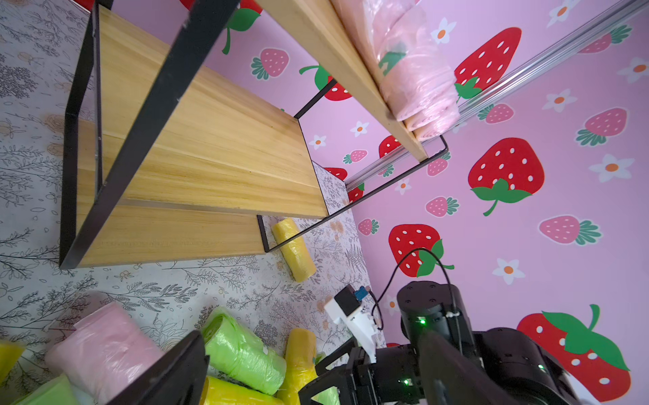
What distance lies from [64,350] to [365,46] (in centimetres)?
37.6

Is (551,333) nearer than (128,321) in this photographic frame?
No

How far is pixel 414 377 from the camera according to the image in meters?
0.270

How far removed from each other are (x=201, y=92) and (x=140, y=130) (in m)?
0.188

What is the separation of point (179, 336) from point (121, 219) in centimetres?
16.7

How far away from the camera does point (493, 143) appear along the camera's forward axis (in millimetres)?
672

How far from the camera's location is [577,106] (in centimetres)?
57.0

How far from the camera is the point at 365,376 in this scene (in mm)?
271

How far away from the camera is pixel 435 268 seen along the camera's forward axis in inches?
27.30

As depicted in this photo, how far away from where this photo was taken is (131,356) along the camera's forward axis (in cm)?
24.2

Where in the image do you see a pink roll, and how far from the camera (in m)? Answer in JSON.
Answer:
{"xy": [105, 350], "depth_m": 0.234}

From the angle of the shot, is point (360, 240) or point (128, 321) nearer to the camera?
point (128, 321)

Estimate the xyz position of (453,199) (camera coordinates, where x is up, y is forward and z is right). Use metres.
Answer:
(0.030, 0.706, 0.426)

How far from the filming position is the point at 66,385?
208 mm

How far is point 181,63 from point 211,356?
12.56 inches

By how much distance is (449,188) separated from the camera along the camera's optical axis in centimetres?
72.3

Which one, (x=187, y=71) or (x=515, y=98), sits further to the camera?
(x=515, y=98)

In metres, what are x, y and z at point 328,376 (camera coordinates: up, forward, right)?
(-0.196, 0.285, 0.015)
